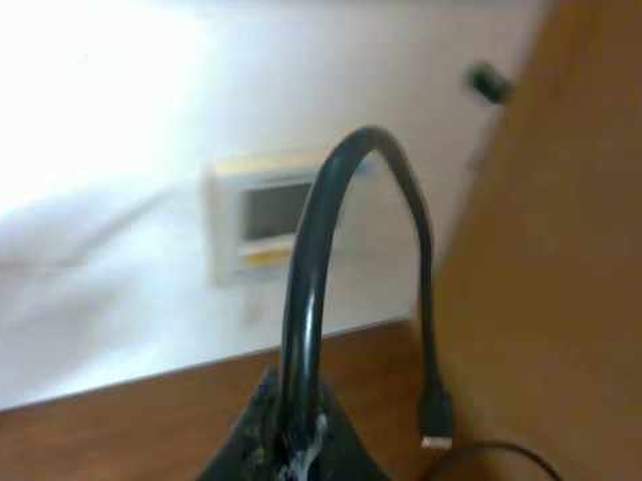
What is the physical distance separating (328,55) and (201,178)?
120 millimetres

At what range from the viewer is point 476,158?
384mm

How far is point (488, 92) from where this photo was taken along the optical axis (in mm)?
342

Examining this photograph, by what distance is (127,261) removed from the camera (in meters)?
0.330

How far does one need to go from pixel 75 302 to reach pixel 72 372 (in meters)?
0.102

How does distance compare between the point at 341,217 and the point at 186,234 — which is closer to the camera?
the point at 186,234

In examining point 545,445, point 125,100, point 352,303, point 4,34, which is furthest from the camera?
point 352,303

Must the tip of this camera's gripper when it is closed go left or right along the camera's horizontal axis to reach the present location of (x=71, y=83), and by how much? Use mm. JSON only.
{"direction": "left", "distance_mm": 134}

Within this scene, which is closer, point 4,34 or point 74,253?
point 4,34

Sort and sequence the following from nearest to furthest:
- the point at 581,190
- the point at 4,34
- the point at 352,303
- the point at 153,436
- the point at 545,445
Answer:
the point at 4,34 → the point at 581,190 → the point at 545,445 → the point at 153,436 → the point at 352,303

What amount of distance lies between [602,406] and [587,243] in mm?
117

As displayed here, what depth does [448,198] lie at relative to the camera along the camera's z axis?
1.328 ft

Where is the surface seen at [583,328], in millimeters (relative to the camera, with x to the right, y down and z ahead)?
(188, 63, 319)

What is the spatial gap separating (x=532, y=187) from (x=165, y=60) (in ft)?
0.907

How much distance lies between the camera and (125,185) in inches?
11.27

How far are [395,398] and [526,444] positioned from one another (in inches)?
5.33

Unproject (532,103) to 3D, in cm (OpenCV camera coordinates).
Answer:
(15.5, -10.1, 32.4)

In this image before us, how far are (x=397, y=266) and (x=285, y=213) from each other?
0.165 metres

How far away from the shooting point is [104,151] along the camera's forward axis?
0.872ft

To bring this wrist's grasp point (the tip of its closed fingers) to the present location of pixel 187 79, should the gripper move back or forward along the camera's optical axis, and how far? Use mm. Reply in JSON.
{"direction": "forward", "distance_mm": 161}

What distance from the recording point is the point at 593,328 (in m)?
0.312

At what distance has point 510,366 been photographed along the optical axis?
0.394m

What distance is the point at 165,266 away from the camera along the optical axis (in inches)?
13.68

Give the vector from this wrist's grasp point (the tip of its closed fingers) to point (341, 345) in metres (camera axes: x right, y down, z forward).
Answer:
(0.029, 0.090, 0.425)

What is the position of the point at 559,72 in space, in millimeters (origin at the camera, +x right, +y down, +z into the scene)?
(162, -115, 302)

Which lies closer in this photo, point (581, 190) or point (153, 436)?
point (581, 190)

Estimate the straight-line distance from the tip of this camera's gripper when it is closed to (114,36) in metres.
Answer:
0.223
